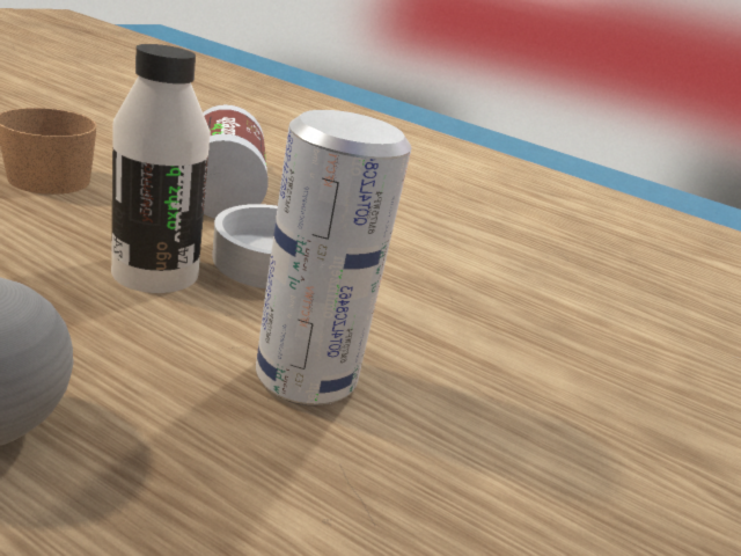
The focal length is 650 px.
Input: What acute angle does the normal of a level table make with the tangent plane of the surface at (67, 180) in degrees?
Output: 7
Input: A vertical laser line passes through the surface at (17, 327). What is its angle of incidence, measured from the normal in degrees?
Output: 39
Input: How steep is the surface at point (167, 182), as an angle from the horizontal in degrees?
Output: 90
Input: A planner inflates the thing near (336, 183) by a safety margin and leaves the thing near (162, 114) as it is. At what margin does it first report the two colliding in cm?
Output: 7.8
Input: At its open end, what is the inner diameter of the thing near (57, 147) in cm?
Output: 6.3
